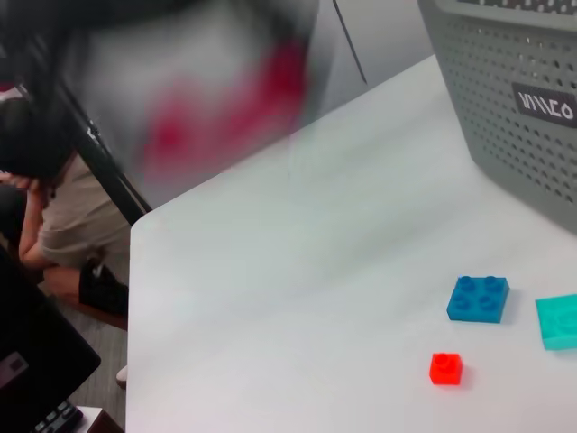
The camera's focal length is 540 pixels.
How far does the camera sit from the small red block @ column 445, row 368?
About 0.317 m

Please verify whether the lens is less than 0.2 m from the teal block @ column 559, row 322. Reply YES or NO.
NO

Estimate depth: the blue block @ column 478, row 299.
About 0.346 m

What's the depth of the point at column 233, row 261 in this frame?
About 0.535 m

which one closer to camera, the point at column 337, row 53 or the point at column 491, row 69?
The point at column 491, row 69

